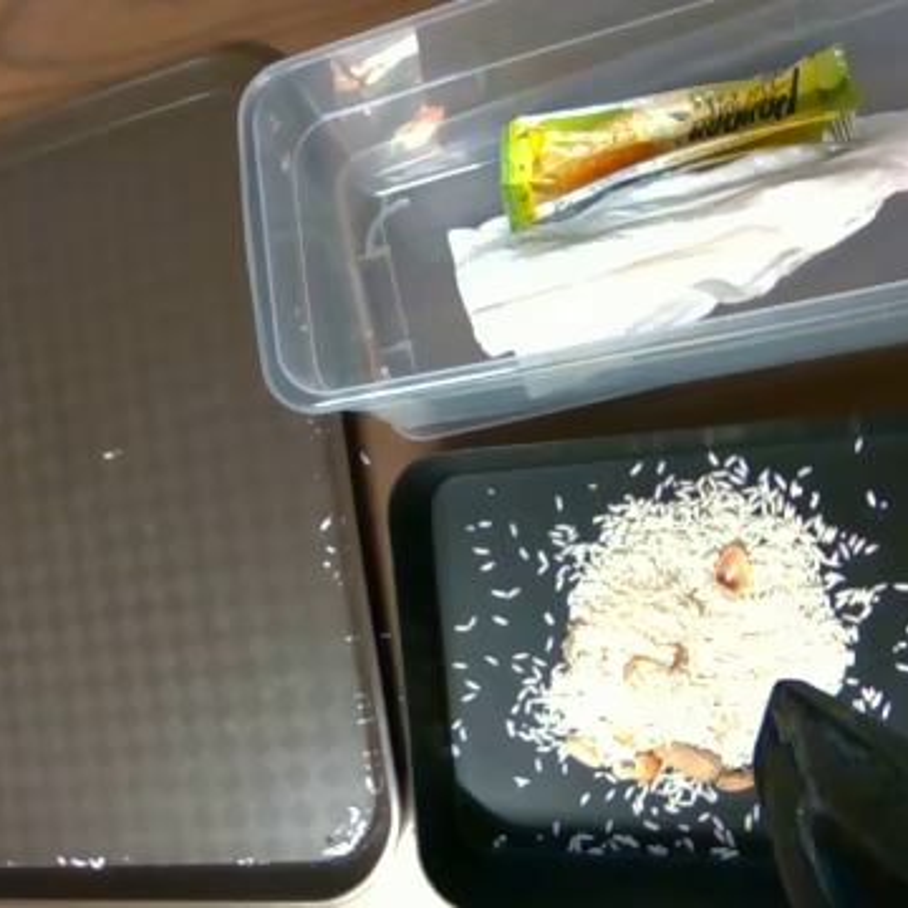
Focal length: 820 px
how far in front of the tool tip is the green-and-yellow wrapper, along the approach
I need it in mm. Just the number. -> 270
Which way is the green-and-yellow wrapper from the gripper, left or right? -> right
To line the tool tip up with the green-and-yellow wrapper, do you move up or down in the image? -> up
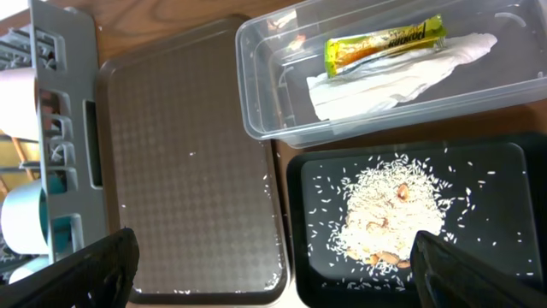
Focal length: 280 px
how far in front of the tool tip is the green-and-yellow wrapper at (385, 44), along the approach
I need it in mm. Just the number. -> 269
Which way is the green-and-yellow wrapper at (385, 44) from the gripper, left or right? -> right
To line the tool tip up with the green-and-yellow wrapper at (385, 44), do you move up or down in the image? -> up
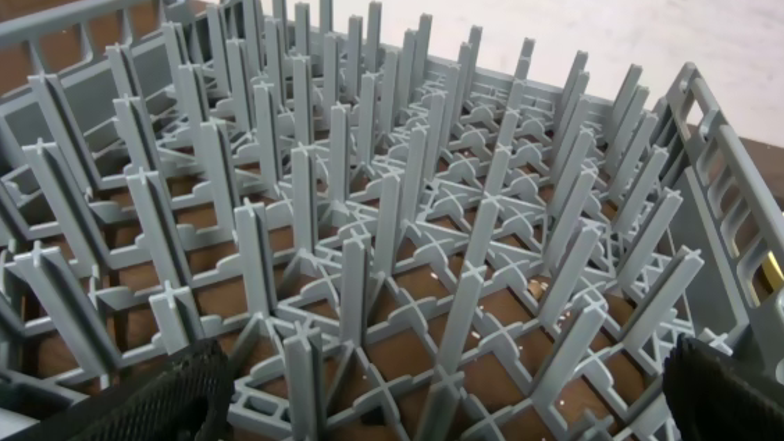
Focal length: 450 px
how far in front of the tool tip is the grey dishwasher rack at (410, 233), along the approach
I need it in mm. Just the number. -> 215
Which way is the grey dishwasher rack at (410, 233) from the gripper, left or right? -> left
